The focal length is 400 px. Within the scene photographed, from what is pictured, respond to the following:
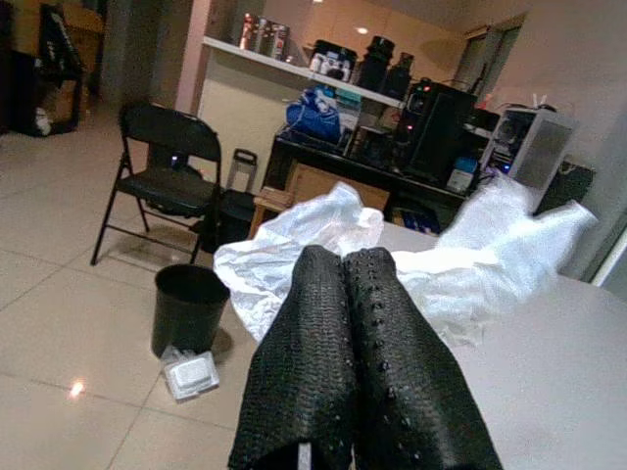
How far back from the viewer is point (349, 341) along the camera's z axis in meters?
0.064

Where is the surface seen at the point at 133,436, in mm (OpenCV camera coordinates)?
(-438, 503, 968)

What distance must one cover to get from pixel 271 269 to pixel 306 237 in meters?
0.016

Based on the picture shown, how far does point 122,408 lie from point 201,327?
0.276 metres

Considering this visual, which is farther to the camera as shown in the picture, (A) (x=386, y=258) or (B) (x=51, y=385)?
(B) (x=51, y=385)

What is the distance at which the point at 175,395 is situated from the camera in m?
1.085

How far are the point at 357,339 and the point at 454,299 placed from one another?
0.214 ft

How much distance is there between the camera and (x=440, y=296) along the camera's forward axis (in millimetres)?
120

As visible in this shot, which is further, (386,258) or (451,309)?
(451,309)

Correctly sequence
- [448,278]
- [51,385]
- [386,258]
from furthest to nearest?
[51,385] → [448,278] → [386,258]

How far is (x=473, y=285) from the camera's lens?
121 mm

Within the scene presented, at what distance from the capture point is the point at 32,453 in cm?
87.1

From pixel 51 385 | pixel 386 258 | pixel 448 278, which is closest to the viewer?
pixel 386 258

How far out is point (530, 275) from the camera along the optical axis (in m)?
0.123

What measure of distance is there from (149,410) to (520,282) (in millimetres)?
1135

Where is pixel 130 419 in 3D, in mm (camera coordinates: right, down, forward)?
(-461, 479, 1002)

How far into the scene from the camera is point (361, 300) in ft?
0.240

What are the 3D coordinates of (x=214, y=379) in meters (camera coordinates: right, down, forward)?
(-0.292, 0.439, 1.164)

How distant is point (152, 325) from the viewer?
52.35 inches

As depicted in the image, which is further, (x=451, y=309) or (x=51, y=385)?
(x=51, y=385)

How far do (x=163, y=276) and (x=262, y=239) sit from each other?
118.2cm

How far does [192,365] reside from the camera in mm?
1149

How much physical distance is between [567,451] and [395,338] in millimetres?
395
